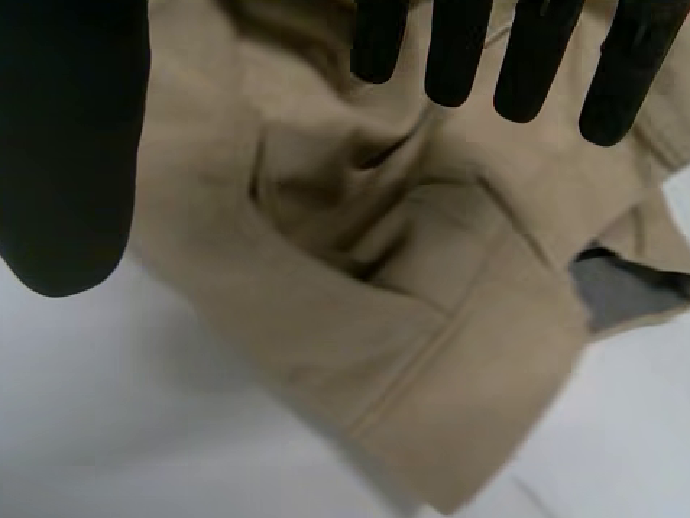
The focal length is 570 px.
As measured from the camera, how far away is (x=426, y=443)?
0.197 m

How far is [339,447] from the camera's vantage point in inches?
7.65

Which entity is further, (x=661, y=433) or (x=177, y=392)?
(x=661, y=433)

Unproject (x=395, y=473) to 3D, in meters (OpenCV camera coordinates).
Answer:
(0.017, 0.073, 0.194)

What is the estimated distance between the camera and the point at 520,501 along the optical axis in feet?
0.734

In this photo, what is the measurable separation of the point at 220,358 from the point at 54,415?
50 mm

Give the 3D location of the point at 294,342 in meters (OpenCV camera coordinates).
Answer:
(-0.017, 0.028, 0.192)

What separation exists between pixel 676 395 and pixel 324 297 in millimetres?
241

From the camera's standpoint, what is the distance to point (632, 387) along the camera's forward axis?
0.977 ft

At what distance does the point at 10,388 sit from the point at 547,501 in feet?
0.655

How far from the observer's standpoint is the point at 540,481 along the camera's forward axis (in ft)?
0.767

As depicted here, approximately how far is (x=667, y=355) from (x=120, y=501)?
308 millimetres

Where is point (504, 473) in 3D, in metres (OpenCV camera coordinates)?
(0.064, 0.086, 0.226)

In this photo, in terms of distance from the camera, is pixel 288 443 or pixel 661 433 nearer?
pixel 288 443

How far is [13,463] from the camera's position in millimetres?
149

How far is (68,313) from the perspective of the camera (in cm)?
17.1

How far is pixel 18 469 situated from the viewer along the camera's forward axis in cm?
14.9

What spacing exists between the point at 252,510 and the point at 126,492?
0.037 m

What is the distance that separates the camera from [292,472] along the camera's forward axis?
183mm

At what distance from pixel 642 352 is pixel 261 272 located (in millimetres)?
240

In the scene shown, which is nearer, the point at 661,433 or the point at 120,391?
the point at 120,391
